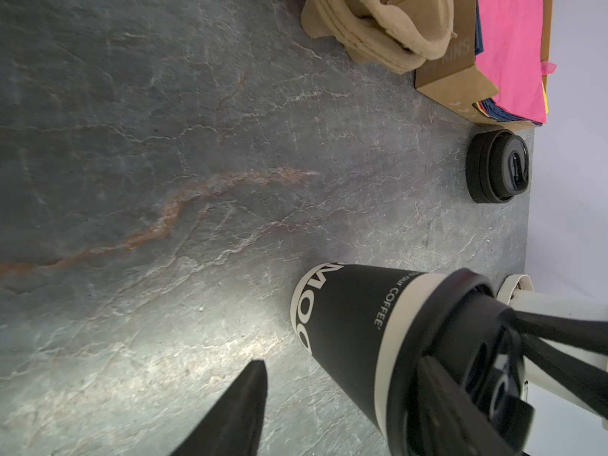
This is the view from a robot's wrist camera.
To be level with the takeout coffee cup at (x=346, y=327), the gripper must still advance 4 centimeters.
